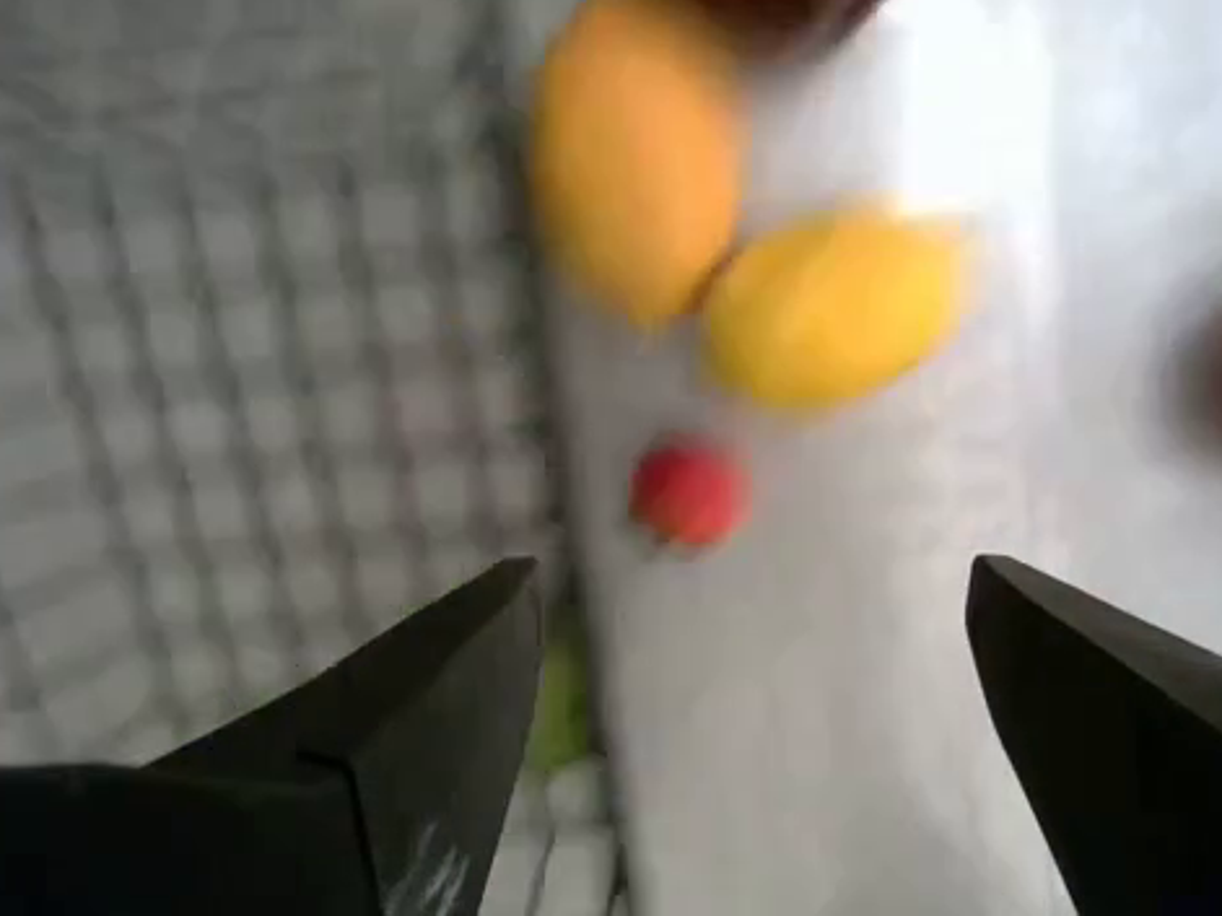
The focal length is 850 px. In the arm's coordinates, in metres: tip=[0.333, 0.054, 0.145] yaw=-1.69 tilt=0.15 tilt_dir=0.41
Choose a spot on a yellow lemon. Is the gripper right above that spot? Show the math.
Yellow lemon: pixel (834, 304)
Where the gripper would land: (755, 404)
Offset right in the picture ≈ 0.017 m
Offset up in the picture ≈ 0.032 m
Picture right, in the arm's axes = (cos(yaw), sin(yaw)) = (cos(-1.69), sin(-1.69)) = (-0.119, -0.993)
Picture up, in the arm's axes = (-sin(yaw), cos(yaw)) = (0.993, -0.119)
Move = offset right × picture right + offset up × picture up = 0.017 × (-0.119, -0.993) + 0.032 × (0.993, -0.119) = (0.030, -0.021) m
Target = tip + move = (0.333, 0.054) + (0.030, -0.021) = (0.363, 0.033) m
Distance to move = √(0.030² + (-0.021)²) = 0.037 m
Lined up (within 0.02 m)? 0.037 ≥ 0.02, so no
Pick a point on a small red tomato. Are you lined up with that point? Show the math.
Small red tomato: pixel (688, 491)
Where the gripper would land: (755, 404)
Offset right in the picture ≈ -0.018 m
Offset up in the picture ≈ -0.019 m
Picture right, in the arm's axes = (cos(yaw), sin(yaw)) = (cos(-1.69), sin(-1.69)) = (-0.119, -0.993)
Picture up, in the arm's axes = (-sin(yaw), cos(yaw)) = (0.993, -0.119)
Move = offset right × picture right + offset up × picture up = -0.018 × (-0.119, -0.993) + (-0.019) × (0.993, -0.119) = (-0.017, 0.020) m
Target = tip + move = (0.333, 0.054) + (-0.017, 0.020) = (0.316, 0.074) m
Distance to move = √((-0.017)² + 0.020²) = 0.026 m
Lined up (within 0.02 m)? 0.026 ≥ 0.02, so no
